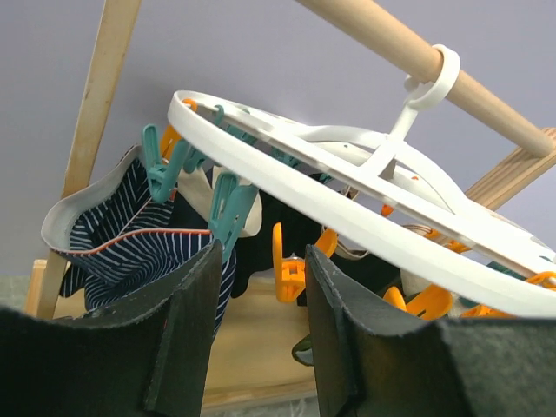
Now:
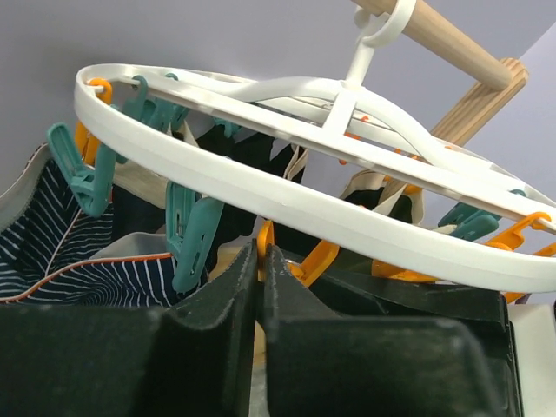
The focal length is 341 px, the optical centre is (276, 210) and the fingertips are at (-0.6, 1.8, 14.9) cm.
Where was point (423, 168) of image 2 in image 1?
[444, 215]
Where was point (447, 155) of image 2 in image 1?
[470, 207]
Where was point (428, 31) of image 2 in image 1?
[469, 98]
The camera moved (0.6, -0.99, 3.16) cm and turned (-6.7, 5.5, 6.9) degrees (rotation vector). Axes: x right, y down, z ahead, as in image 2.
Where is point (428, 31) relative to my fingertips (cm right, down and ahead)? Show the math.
Match in image 1: (469, 98)
Lens distortion: small
Corrected for the turn = (469, 98) rotated by (6.7, -5.5, -6.9) degrees = (419, 37)
Shift in x = 419 - 428 = -9 px, too small to triangulate
Depth ~ 29.3 cm
Right of the camera ~ 13.2 cm
Down from the camera ~ -15.6 cm
Offset = (right, down, depth) - fingertips = (13.2, -15.6, 29.3) - (-0.6, 1.8, 14.9) = (13.8, -17.4, 14.4) cm
Is that point where the fingertips would close? no
